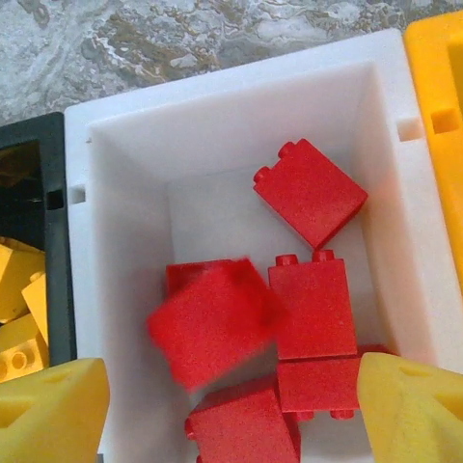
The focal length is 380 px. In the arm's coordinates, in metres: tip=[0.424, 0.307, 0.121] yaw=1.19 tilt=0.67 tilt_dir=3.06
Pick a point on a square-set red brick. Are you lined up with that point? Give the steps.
Square-set red brick: pixel (308, 190)
Where the gripper would land if lowered vertically: (261, 353)
Error right in the picture ≈ 0.020 m
Error up in the picture ≈ 0.064 m
Picture right, in the arm's axes = (cos(yaw), sin(yaw)) = (cos(1.19), sin(1.19)) = (0.372, 0.928)
Picture up, in the arm's axes = (-sin(yaw), cos(yaw)) = (-0.928, 0.372)
Move = error right × picture right + error up × picture up = 0.020 × (0.372, 0.928) + 0.064 × (-0.928, 0.372) = (-0.052, 0.042) m
Target = tip + move = (0.424, 0.307) + (-0.052, 0.042) = (0.372, 0.349) m
Distance to move = √((-0.052)² + 0.042²) = 0.067 m
Lined up (within 0.02 m)? 0.067 ≥ 0.02, so no
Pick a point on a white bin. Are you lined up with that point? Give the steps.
White bin: pixel (164, 158)
Where the gripper would land if lowered vertically: (261, 353)
Error right in the picture ≈ -0.043 m
Error up in the picture ≈ 0.083 m
Picture right, in the arm's axes = (cos(yaw), sin(yaw)) = (cos(1.19), sin(1.19)) = (0.372, 0.928)
Picture up, in the arm's axes = (-sin(yaw), cos(yaw)) = (-0.928, 0.372)
Move = error right × picture right + error up × picture up = -0.043 × (0.372, 0.928) + 0.083 × (-0.928, 0.372) = (-0.093, -0.009) m
Target = tip + move = (0.424, 0.307) + (-0.093, -0.009) = (0.331, 0.298) m
Distance to move = √((-0.093)² + (-0.009)²) = 0.093 m
Lined up (within 0.02 m)? 0.093 ≥ 0.02, so no
